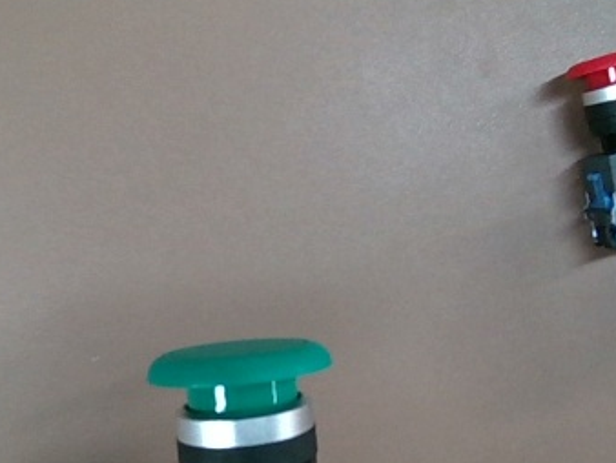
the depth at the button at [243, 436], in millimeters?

133 millimeters from the camera.

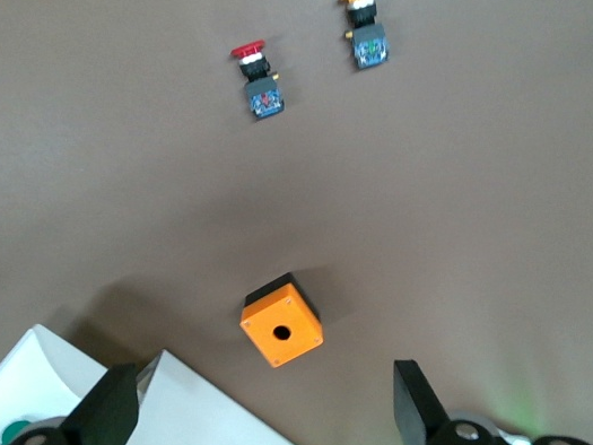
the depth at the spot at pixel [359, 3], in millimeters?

437 millimeters from the camera.

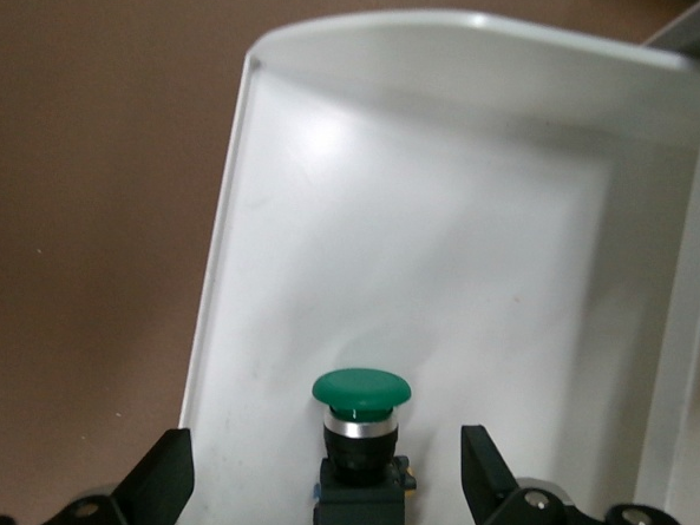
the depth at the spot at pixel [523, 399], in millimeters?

198 millimeters from the camera.

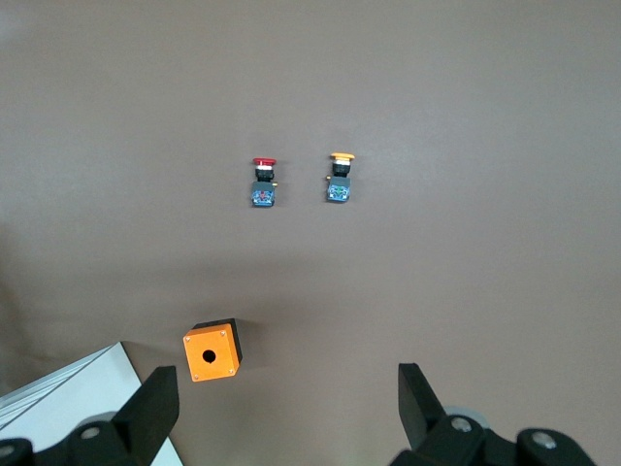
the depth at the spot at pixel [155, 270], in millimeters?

654 millimeters from the camera.

